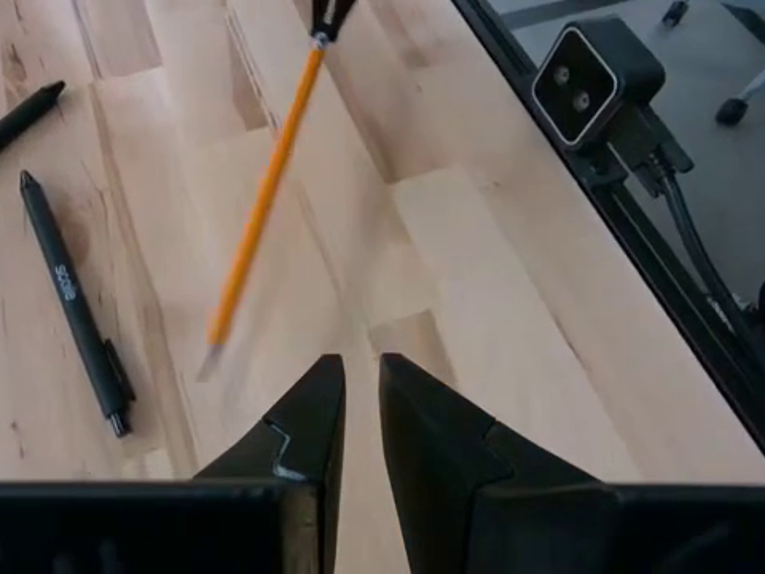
Prompt: Along the gripper's pointing direction, how far is the fingertip plane from the black pen seen at (113, 389)? Use a full sentence.
Response: The forward offset of the black pen seen at (113, 389) from the gripper's fingertips along the approach axis is 86 mm.

Prompt: Lining up with the black pen seen at (113, 389) — what's the left/right and up/down move for the gripper? Use a full sentence.
Response: The horizontal and vertical correction to target the black pen seen at (113, 389) is 96 mm to the left and 54 mm down.

